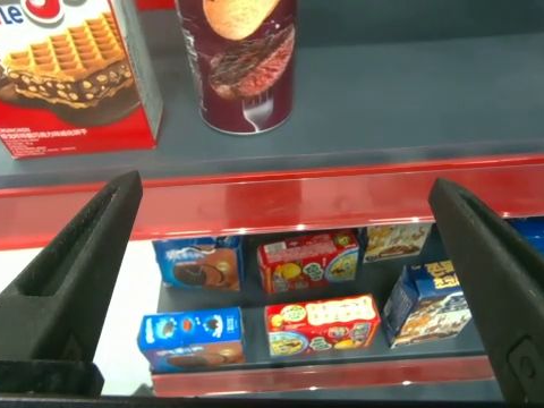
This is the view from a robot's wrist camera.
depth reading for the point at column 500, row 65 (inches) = 11.3
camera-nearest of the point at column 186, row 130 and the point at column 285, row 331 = point at column 186, row 130
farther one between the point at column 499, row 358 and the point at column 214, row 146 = point at column 214, row 146
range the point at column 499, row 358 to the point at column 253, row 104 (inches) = 6.7
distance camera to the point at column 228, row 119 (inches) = 8.7
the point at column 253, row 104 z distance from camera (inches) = 8.4
